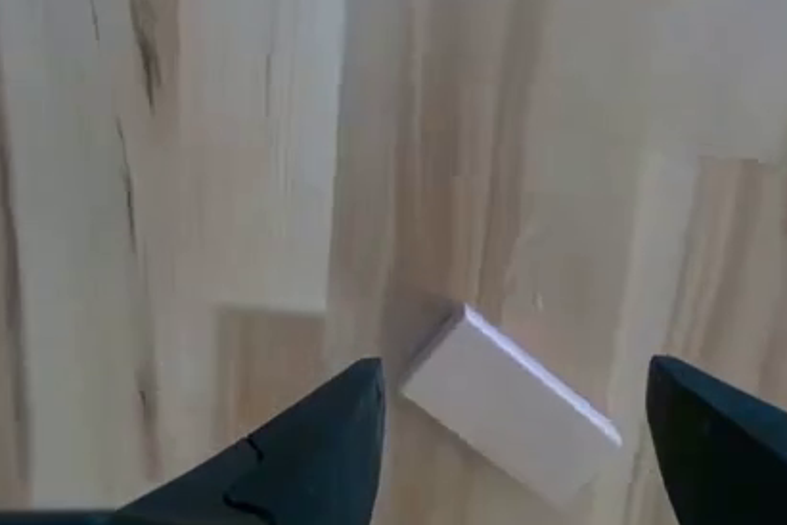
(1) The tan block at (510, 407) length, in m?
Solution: About 0.064 m.
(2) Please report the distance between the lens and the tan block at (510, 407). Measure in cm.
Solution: Around 18.1 cm.
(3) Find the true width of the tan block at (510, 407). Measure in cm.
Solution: The tan block at (510, 407): about 3.2 cm.
